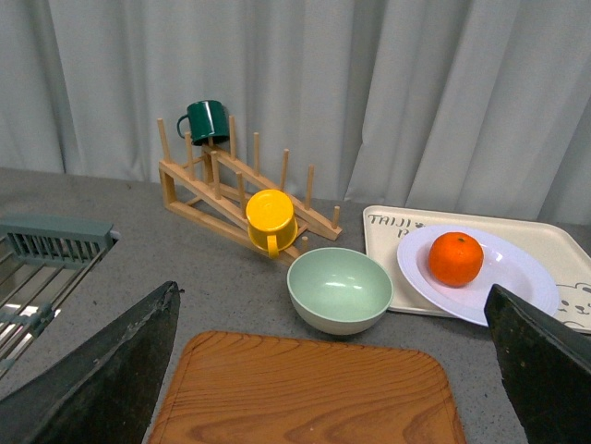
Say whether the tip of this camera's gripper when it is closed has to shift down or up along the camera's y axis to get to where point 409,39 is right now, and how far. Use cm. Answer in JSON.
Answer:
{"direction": "up", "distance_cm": 31.9}

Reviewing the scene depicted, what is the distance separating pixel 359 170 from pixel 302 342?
39.0 centimetres

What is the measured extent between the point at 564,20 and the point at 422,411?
60.5cm

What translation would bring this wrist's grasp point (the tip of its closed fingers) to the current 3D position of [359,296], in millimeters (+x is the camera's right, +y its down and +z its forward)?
(80, 77, 412)

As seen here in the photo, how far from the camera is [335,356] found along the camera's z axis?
1.417 ft

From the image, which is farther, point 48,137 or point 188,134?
point 48,137

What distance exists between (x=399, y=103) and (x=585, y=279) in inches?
16.65

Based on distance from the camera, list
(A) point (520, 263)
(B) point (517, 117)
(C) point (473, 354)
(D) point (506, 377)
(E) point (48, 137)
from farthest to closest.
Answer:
(E) point (48, 137)
(B) point (517, 117)
(A) point (520, 263)
(C) point (473, 354)
(D) point (506, 377)

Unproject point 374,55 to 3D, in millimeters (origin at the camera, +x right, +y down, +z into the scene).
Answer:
(134, -291, 618)

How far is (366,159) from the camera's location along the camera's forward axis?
0.70 meters

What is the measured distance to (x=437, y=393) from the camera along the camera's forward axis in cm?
40.0

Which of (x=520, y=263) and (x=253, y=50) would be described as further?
(x=253, y=50)

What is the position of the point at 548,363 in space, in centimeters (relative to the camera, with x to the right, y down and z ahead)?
(5.3, 2.8, 7.6)

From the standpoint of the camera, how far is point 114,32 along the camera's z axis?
2.117 ft

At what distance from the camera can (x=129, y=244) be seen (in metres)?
0.61

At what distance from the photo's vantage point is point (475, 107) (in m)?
0.63

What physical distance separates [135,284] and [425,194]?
55.2 centimetres

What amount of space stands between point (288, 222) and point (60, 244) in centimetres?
42.0

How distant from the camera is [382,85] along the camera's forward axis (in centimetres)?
62.2

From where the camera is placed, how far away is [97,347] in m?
0.07

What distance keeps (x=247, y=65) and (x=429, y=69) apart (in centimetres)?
31.6

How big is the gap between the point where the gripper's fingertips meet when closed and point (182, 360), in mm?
367

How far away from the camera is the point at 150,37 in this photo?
0.64 metres

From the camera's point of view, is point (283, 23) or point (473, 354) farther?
point (283, 23)

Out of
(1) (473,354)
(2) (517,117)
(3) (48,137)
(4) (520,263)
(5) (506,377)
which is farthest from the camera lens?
(3) (48,137)

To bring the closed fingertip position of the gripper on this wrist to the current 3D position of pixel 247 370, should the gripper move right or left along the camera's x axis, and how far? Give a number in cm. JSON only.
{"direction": "left", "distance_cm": 6.2}

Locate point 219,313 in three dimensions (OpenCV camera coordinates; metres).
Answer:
(-0.100, 0.113, 0.489)
